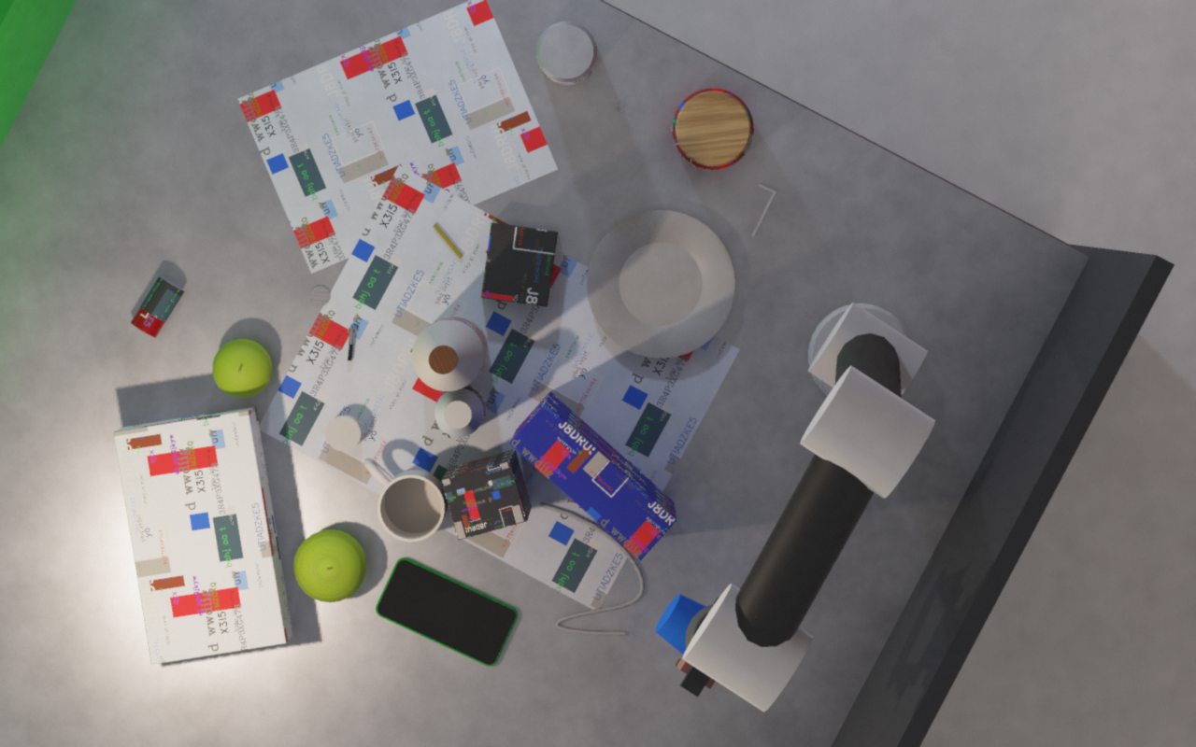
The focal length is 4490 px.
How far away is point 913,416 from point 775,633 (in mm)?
272

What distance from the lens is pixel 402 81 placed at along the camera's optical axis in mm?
4969

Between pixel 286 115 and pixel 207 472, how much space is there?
1.349 feet

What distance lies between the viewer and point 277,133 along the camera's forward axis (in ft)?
16.32

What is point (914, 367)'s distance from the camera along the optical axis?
4.78 metres

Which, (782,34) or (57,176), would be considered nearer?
(57,176)

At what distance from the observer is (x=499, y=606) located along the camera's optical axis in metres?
4.99

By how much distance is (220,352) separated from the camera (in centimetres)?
493.9

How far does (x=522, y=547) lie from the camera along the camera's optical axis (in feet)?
16.37

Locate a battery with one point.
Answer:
[157, 306]

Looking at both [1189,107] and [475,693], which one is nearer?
[475,693]

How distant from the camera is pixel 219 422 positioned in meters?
4.89

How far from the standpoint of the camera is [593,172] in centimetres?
497.2

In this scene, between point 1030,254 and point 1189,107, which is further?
point 1189,107

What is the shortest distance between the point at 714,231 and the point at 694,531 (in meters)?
0.34

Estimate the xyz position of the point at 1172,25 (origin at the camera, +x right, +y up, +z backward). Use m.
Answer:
(0.716, 0.434, -5.598)

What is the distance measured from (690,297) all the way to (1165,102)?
2.985ft

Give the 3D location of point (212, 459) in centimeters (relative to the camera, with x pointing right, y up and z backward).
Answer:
(-42.0, -9.4, -488.8)
